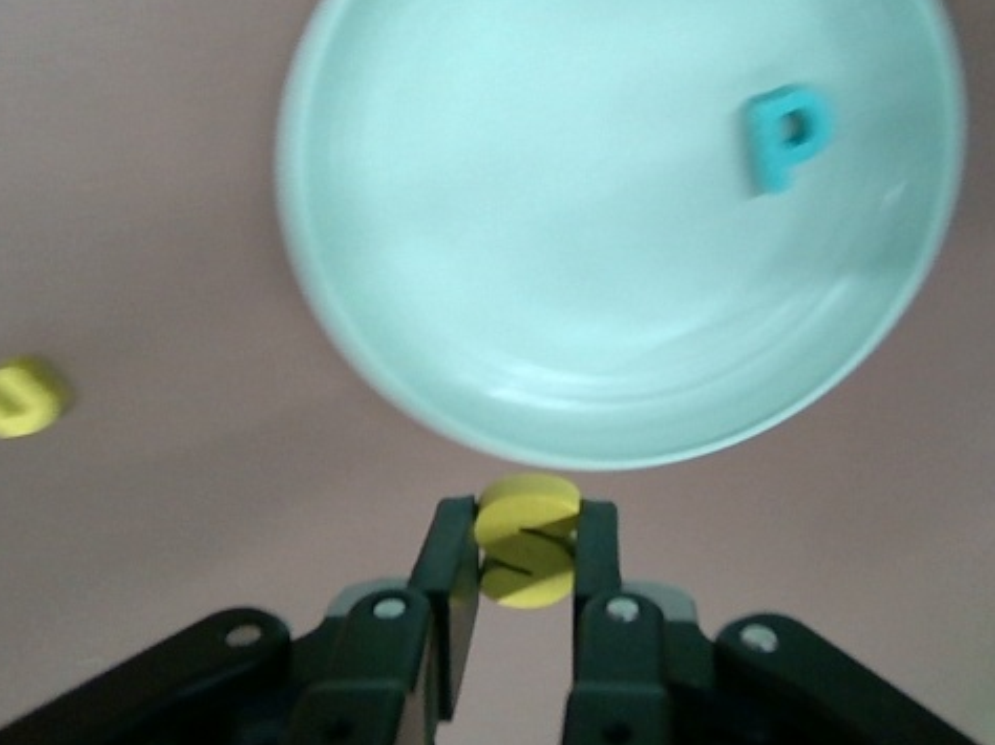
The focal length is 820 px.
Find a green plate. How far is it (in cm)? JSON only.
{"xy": [540, 236], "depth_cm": 26.4}
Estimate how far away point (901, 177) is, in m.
0.256
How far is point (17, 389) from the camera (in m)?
0.266
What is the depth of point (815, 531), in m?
0.339
